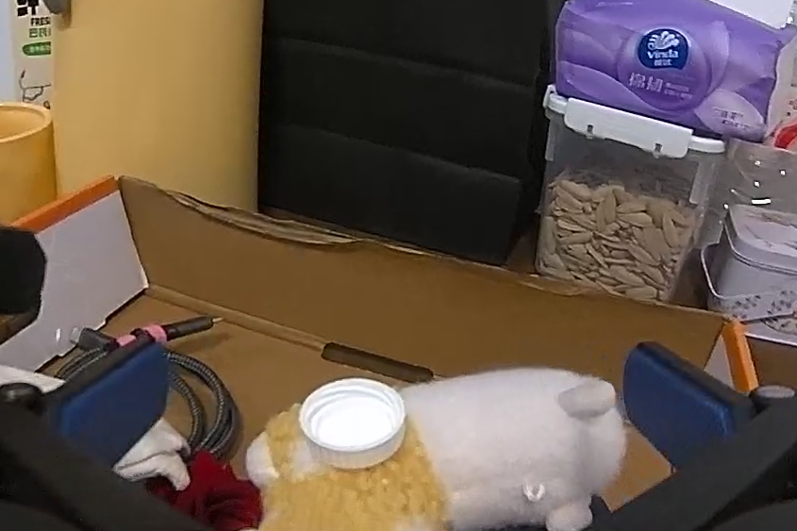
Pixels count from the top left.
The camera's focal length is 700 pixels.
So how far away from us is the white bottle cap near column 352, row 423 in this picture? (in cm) 19
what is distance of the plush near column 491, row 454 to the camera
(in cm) 20
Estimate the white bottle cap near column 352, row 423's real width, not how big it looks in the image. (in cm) 3
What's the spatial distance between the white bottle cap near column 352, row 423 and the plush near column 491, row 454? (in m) 0.04
